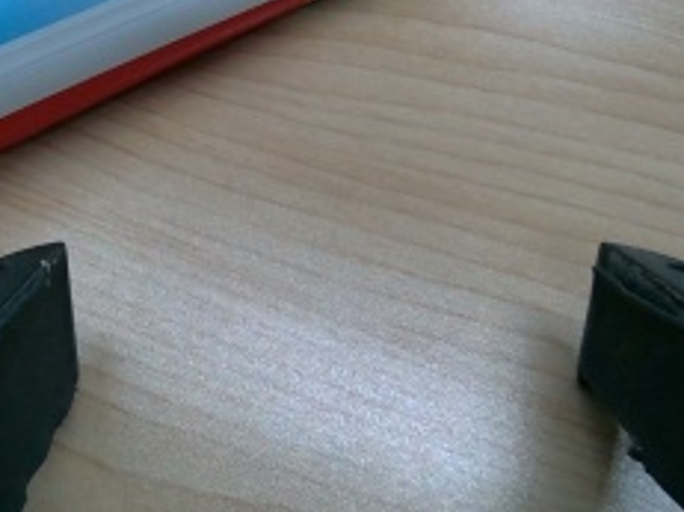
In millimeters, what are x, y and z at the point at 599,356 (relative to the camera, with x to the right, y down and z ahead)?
(34, 13, 90)

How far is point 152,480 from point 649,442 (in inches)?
2.63

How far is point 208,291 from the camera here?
0.109 meters

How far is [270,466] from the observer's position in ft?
0.319

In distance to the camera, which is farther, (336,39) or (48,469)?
(336,39)

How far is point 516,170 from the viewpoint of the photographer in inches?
4.96

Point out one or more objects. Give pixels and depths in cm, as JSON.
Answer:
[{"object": "tube", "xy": [16, 22], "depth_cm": 9.7}]

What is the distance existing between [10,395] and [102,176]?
62 mm

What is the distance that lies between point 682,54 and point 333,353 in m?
0.101

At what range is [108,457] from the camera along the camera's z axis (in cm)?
9.5

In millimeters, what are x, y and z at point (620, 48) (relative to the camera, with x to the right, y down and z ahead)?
(59, -44, 143)

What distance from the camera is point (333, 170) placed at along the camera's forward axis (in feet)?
0.402

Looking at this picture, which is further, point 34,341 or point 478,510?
point 478,510

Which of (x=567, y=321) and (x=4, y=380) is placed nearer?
(x=4, y=380)

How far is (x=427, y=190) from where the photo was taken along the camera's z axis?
12.2 centimetres

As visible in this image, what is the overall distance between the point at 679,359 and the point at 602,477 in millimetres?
36

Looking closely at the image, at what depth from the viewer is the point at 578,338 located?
0.366ft

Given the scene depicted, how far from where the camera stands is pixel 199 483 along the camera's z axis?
0.312 ft
